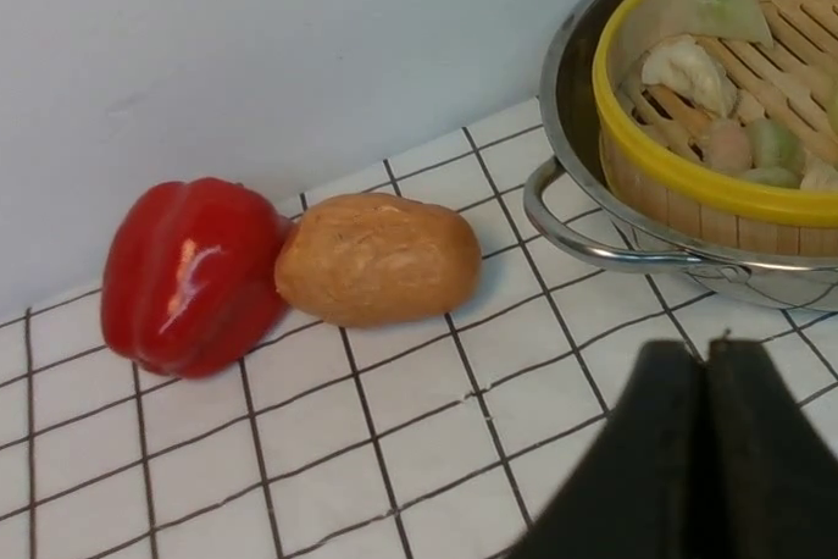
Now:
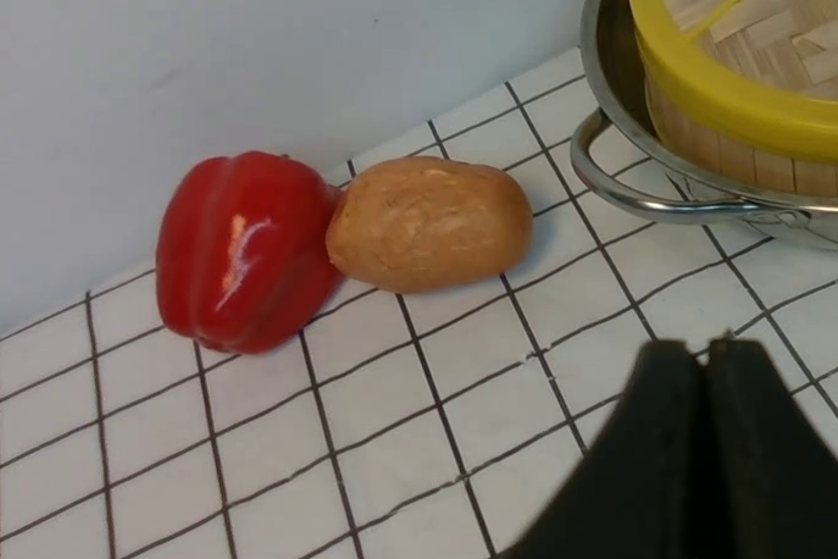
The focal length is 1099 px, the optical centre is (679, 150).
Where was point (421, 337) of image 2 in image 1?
[361, 371]
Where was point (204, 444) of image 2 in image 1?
[135, 466]
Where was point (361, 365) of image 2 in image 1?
[299, 396]
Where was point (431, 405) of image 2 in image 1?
[366, 439]
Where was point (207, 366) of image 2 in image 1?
[145, 389]
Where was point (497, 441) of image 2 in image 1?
[430, 477]
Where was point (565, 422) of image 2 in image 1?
[499, 463]
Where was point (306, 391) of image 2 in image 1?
[243, 418]
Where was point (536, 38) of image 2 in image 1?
[494, 86]
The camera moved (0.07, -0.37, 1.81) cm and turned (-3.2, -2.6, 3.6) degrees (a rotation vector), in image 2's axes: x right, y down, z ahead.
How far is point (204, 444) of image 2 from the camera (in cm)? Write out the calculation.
Match in image 1: (135, 466)
Lens distortion: small
With the camera's turn undone = (135, 466) rotated by (3.2, 2.6, -3.6) degrees = (221, 425)
Shift in y = 425 - 444 = -19 px
Pixels from centre = 425 - 150 = 275 px
Depth = (focal length * move down - pixels from centre * move ahead) / shift = (1099 * (-0.37) - 275 * 1.81) / (-19) = (-406.63 - 497.75) / (-19) = -904.38 / (-19) = 47.6 cm
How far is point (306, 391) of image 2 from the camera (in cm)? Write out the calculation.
Match in image 1: (243, 418)
Lens distortion: small
With the camera's turn undone = (243, 418) rotated by (3.2, 2.6, -3.6) degrees = (320, 374)
Shift in y = 374 - 391 = -17 px
Pixels from centre = 374 - 150 = 224 px
Depth = (focal length * move down - pixels from centre * move ahead) / shift = (1099 * (-0.37) - 224 * 1.81) / (-17) = (-406.63 - 405.44) / (-17) = -812.07 / (-17) = 47.8 cm
